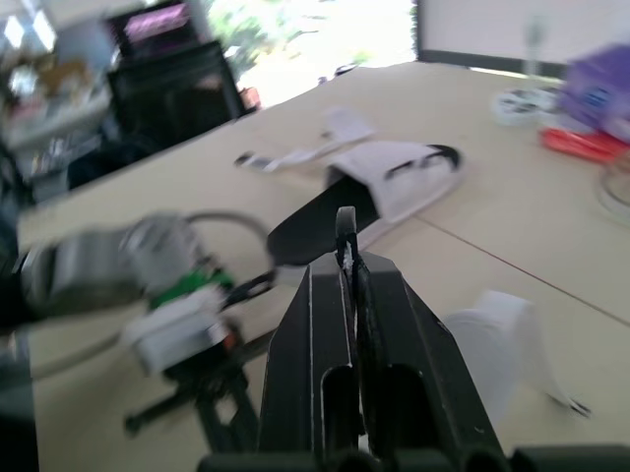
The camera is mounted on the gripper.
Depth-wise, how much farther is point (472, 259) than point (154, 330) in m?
0.147 meters.
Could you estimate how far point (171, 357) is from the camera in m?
0.205 meters.
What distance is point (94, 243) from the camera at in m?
0.271 meters.
